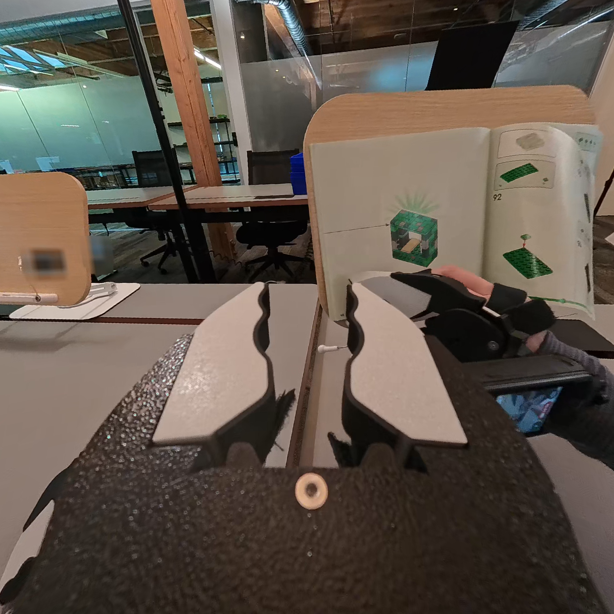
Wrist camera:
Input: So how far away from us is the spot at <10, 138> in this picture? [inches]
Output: Around 147.9 inches.
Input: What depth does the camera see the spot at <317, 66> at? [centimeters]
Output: Estimated at 297.8 centimeters.
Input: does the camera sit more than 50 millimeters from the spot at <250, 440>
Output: yes
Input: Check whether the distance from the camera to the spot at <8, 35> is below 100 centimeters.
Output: no
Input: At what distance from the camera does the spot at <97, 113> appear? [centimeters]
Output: Estimated at 348.7 centimeters.
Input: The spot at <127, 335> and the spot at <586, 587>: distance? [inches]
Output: Around 23.8 inches.
